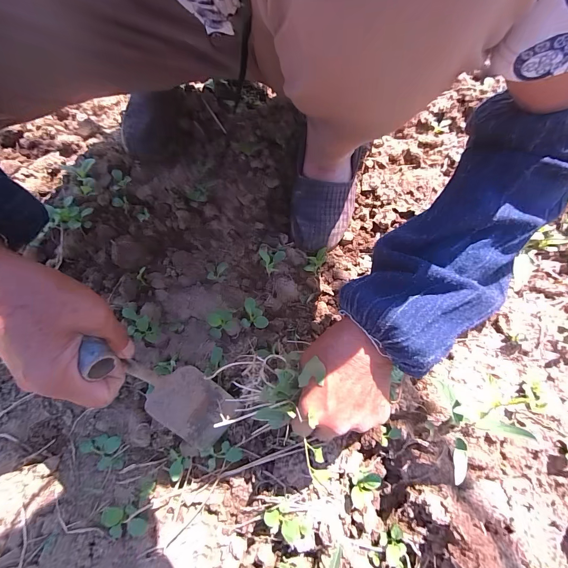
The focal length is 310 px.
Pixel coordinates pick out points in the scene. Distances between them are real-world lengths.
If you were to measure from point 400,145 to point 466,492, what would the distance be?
48.1 cm

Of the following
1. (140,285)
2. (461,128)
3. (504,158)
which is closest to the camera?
(504,158)

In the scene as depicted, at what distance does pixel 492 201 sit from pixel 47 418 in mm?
502

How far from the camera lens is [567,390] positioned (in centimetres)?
37.2

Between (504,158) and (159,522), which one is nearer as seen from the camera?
(504,158)

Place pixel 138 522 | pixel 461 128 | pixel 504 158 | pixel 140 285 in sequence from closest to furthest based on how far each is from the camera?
pixel 504 158, pixel 138 522, pixel 140 285, pixel 461 128

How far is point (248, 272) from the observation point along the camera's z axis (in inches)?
18.24

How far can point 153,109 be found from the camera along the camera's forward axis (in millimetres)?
515

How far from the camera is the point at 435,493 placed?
350mm

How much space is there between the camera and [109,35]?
0.968 ft

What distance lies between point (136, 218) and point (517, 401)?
580 millimetres

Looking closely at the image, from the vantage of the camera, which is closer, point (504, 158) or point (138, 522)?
point (504, 158)

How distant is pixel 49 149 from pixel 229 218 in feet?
1.127

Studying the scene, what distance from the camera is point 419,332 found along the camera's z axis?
221 mm

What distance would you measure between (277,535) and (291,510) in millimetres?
30

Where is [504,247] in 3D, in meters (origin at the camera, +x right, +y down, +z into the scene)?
(0.165, -0.027, 0.230)

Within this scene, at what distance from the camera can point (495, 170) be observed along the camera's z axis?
218 millimetres

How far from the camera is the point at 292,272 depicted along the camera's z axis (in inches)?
17.90

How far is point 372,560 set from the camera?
368mm

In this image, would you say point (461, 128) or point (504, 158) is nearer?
point (504, 158)

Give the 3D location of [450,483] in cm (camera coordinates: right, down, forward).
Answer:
(18.9, 22.7, 34.9)

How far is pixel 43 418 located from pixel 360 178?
0.536 metres

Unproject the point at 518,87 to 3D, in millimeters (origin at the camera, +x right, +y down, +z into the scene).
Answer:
(156, -131, 205)
